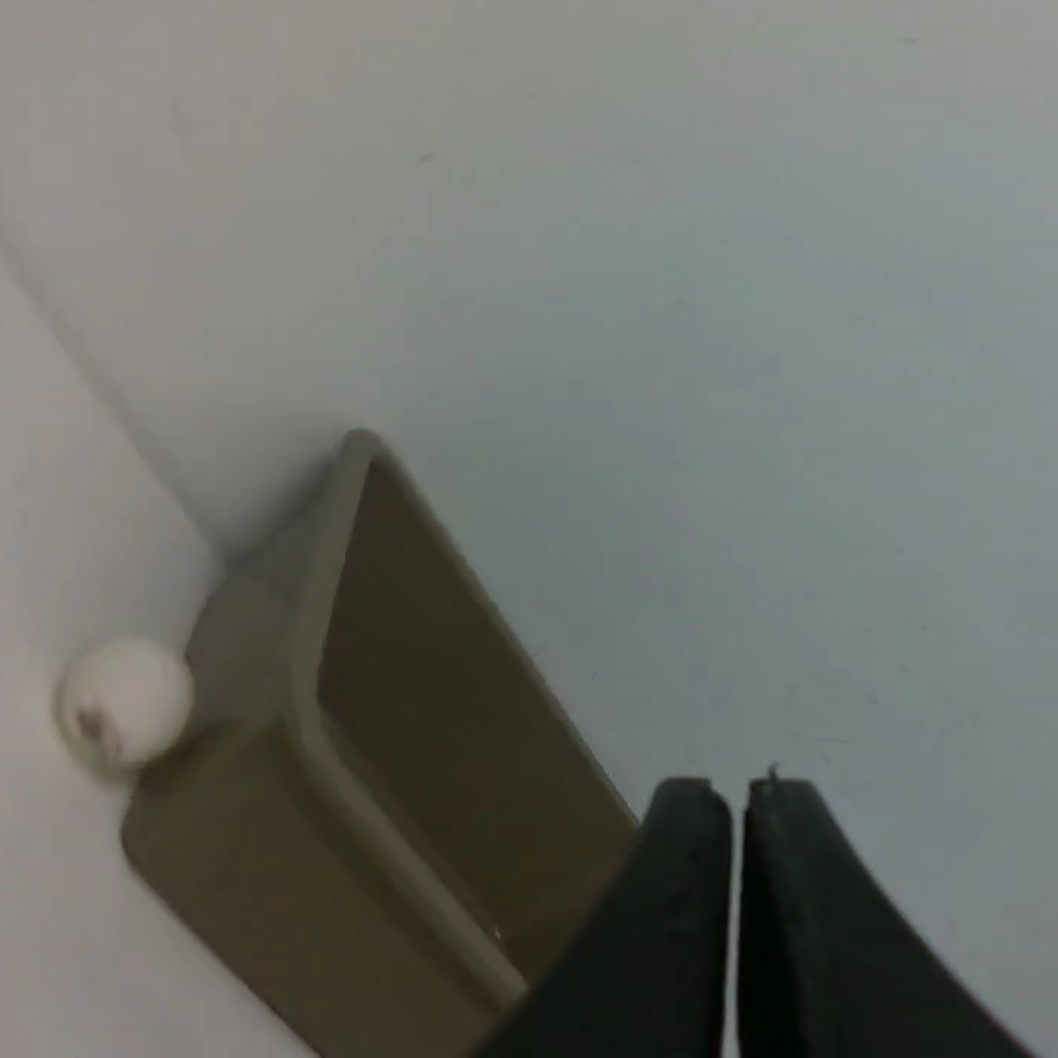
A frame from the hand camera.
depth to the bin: 40.8 cm
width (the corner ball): 4.6 cm
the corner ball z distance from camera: 43.1 cm
